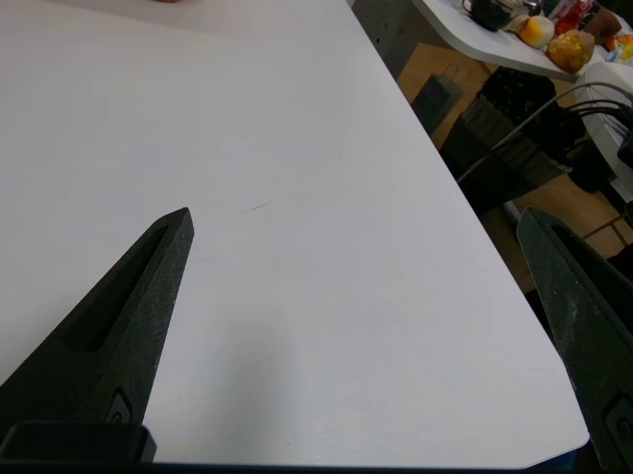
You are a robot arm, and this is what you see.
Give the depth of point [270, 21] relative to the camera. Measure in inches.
17.9
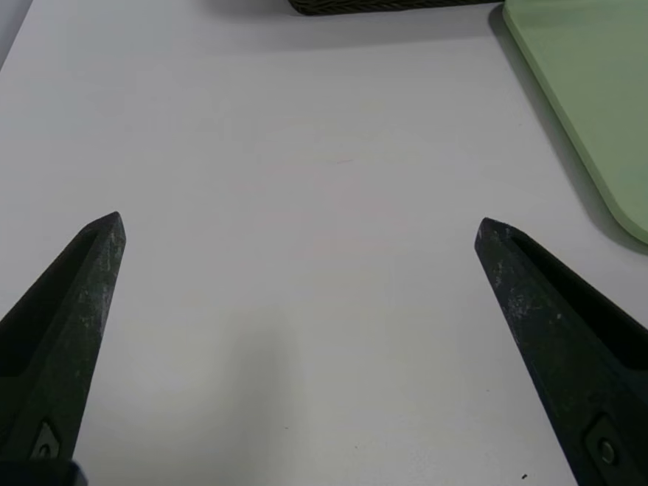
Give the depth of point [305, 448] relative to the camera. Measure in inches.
8.7
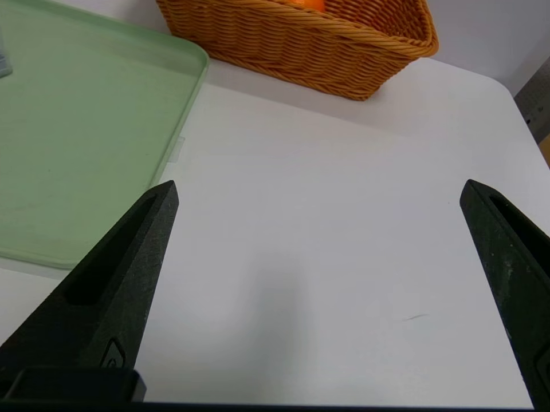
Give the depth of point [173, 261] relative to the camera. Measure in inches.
9.6
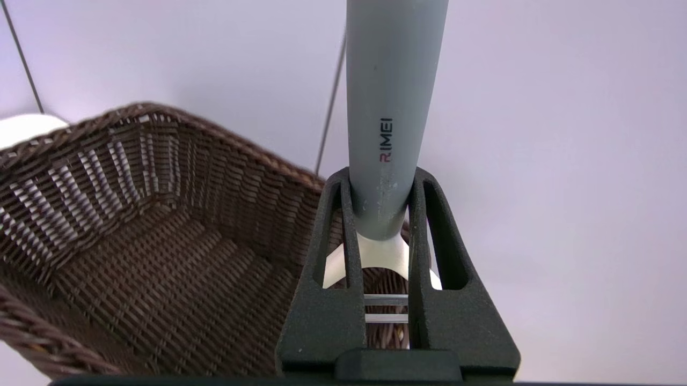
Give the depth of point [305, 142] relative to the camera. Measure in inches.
11.4
